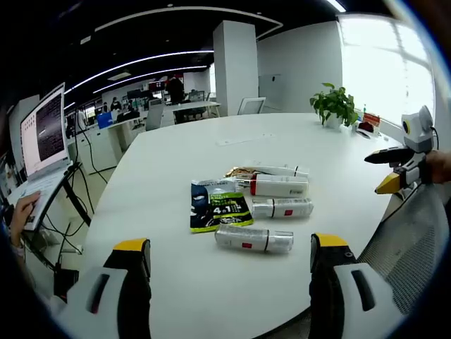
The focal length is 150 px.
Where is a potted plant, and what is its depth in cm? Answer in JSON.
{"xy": [334, 107], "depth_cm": 75.5}
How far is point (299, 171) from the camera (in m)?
0.357
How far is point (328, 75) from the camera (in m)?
1.804
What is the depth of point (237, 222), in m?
0.267
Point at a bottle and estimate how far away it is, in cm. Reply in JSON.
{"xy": [263, 207], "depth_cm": 26.8}
